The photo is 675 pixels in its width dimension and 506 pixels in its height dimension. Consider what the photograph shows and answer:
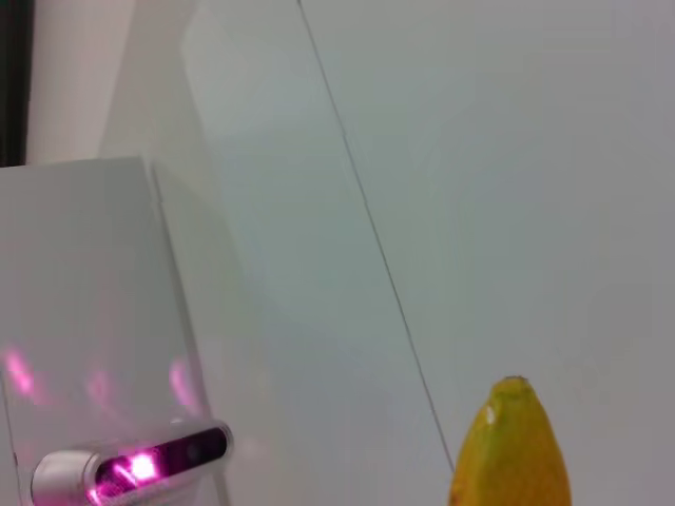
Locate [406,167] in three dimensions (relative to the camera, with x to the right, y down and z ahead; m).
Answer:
(0.062, -0.088, 0.636)

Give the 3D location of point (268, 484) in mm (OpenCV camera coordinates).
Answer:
(-129, 387, 1085)

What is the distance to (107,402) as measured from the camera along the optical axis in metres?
1.298

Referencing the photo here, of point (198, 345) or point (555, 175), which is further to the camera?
point (198, 345)

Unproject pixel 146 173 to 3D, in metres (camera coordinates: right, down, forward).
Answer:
(-0.474, -0.197, 1.533)

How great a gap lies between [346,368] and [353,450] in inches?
4.19

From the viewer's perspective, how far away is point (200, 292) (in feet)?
4.228

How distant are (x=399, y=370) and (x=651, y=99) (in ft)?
1.278

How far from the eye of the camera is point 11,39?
123.64 inches

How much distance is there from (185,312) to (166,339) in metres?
0.070

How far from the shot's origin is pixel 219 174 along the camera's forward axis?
106.7 cm

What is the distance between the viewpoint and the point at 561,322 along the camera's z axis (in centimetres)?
50.3

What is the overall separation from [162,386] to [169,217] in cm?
36.7

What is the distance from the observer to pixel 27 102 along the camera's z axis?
11.331 feet

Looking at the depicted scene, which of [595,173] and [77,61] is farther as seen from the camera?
[77,61]

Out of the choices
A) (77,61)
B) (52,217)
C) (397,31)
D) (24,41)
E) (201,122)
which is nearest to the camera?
(397,31)

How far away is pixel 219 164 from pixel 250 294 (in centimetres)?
22.3

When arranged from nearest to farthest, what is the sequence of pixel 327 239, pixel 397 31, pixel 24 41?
pixel 397 31
pixel 327 239
pixel 24 41

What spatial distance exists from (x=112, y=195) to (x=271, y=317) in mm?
707

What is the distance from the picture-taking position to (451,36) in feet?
1.823

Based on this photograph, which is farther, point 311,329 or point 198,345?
point 198,345

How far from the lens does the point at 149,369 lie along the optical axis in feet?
4.430

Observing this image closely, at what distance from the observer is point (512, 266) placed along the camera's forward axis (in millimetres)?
538
